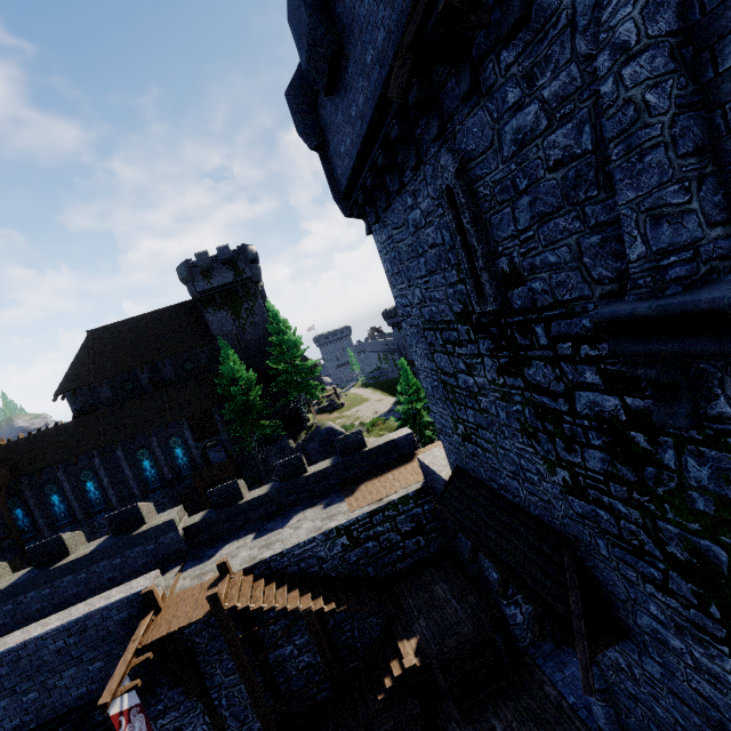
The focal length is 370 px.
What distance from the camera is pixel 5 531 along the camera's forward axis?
32094 mm

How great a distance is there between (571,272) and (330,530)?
1212 cm

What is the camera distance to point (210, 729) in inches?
504

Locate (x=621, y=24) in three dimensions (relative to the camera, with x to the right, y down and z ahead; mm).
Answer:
(2069, -2751, 2949)

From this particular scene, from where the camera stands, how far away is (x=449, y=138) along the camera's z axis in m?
5.77

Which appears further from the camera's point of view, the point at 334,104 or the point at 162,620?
the point at 162,620

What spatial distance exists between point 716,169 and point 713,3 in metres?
1.19

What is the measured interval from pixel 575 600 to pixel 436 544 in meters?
8.89

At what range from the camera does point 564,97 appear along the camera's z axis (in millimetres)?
3764

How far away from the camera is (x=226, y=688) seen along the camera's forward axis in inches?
505

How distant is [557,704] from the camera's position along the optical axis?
29.5 ft

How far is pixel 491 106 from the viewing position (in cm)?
472

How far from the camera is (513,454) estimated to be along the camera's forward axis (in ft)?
24.2

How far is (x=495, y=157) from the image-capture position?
4.98 m

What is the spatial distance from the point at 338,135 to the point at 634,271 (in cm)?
822

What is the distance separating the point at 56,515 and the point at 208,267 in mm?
26788

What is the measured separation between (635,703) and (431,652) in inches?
215

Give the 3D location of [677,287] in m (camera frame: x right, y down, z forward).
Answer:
(2.71, -0.68, 3.18)

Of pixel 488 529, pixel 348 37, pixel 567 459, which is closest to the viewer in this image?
pixel 567 459

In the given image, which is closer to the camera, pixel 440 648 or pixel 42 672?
pixel 440 648

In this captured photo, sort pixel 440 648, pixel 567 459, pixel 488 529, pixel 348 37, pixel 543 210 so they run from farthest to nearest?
pixel 440 648, pixel 488 529, pixel 348 37, pixel 567 459, pixel 543 210

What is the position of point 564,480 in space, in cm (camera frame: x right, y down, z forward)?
(331, 190, 606)

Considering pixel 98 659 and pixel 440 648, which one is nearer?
pixel 440 648
